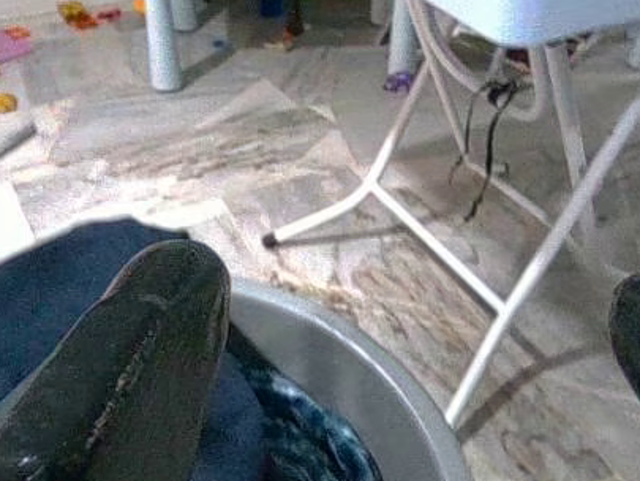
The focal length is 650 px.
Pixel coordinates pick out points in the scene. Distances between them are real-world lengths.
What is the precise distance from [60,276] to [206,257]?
24.5cm

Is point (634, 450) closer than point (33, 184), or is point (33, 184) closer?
point (634, 450)

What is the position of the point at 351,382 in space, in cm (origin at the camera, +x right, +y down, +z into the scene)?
(1.8, 8.0, 36.0)

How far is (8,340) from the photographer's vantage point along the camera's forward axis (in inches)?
11.55

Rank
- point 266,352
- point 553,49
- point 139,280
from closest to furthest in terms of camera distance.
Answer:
point 139,280 < point 266,352 < point 553,49

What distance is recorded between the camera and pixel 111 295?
0.08m

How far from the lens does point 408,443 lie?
0.33 metres

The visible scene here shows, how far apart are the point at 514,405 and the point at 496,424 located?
0.164 feet

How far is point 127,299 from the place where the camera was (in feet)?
0.26

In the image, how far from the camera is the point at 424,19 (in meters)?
0.95

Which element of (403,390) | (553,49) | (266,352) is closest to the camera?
(403,390)

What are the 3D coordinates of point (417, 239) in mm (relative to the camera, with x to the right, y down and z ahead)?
(207, -1, 1326)

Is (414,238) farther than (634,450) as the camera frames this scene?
Yes

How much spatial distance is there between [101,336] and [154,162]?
4.955 ft

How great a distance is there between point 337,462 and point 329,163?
48.10 inches

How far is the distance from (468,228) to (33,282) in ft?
3.75

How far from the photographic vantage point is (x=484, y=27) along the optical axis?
43.3 cm

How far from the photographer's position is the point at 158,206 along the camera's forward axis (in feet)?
4.58

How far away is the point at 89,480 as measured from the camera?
0.06 m

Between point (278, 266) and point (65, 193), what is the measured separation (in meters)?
0.52

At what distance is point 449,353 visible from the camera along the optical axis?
1.09m

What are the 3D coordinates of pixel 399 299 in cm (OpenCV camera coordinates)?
(15.0, 11.3, 119.1)

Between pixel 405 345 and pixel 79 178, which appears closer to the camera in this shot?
pixel 405 345
